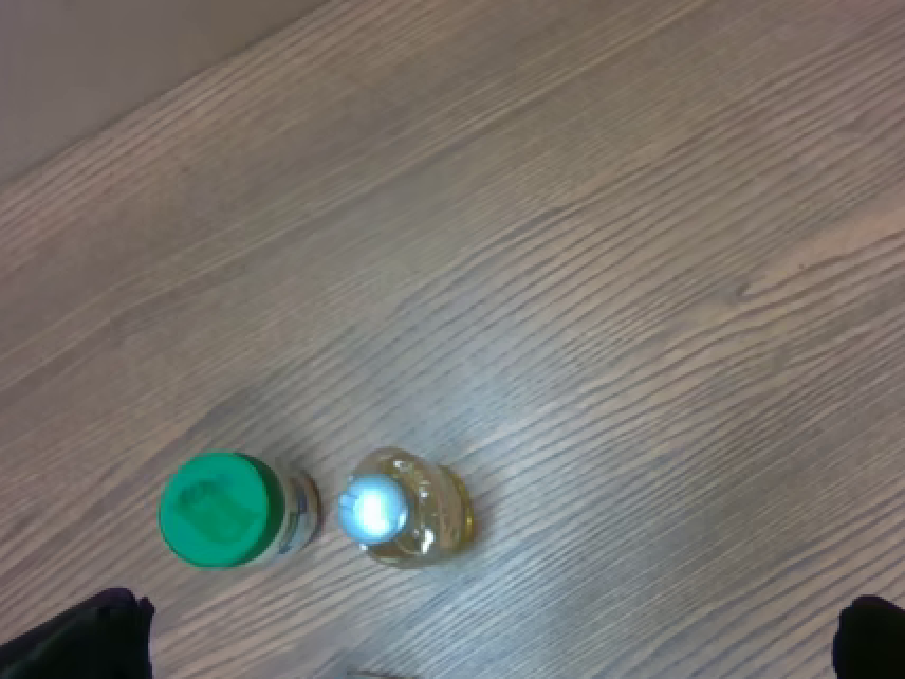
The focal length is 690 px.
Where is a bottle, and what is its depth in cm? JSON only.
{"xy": [404, 515], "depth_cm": 37.1}
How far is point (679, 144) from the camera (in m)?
0.499
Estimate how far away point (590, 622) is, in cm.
43.6
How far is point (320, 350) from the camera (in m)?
0.489
